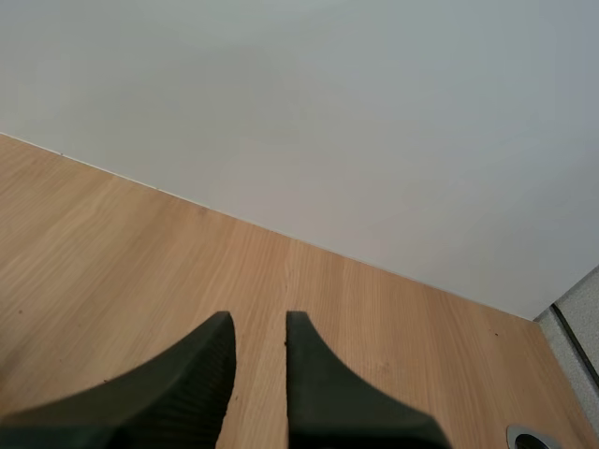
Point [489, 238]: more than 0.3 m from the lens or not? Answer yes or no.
yes
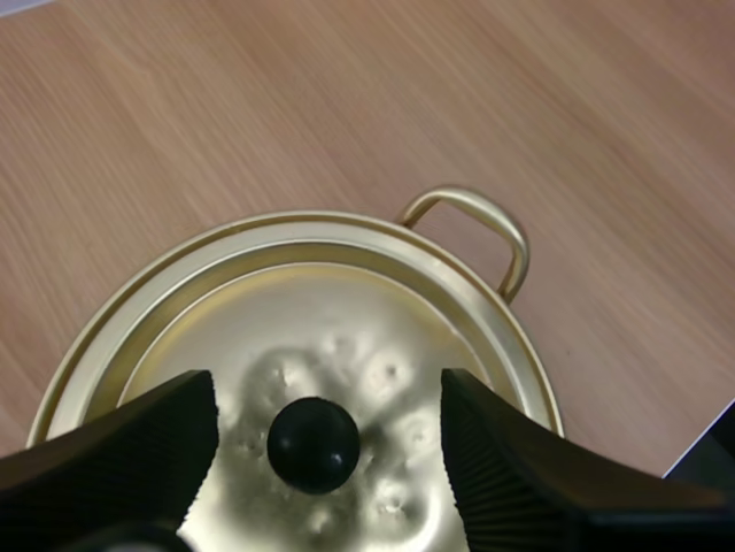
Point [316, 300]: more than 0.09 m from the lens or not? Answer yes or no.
yes
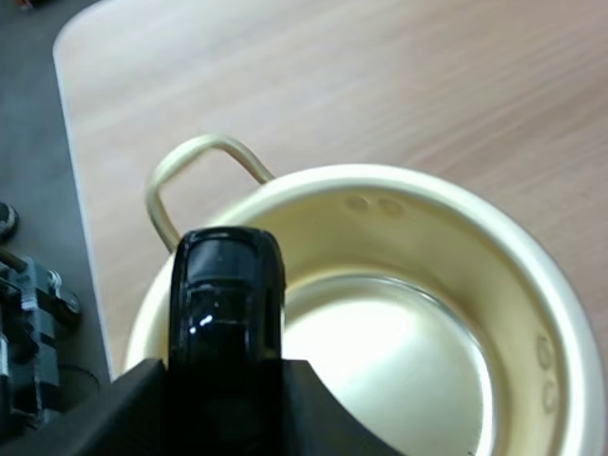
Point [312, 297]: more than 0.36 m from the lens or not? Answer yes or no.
no
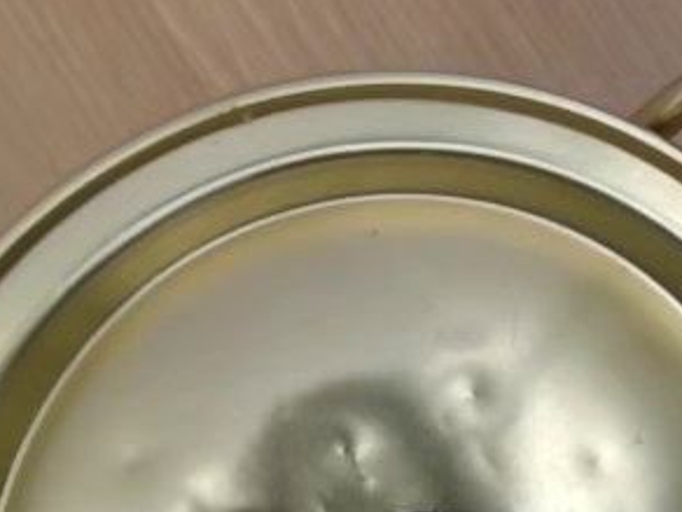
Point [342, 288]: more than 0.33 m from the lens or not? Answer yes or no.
no
